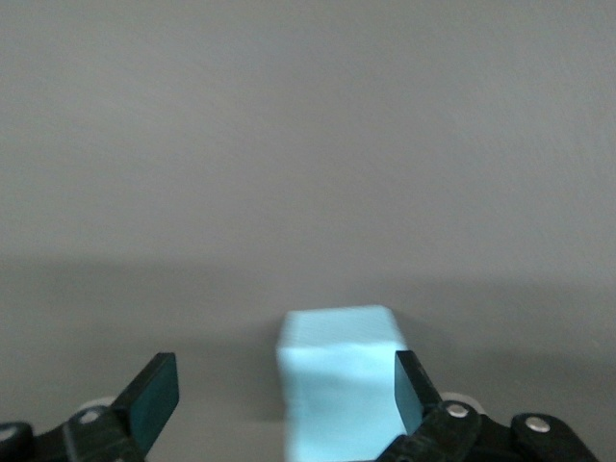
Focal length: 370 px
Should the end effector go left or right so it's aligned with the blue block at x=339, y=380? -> Right
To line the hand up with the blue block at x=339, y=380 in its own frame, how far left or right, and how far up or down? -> 2.6 centimeters right / 2.0 centimeters down
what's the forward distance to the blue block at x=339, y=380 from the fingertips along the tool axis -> Roughly 3.7 centimeters
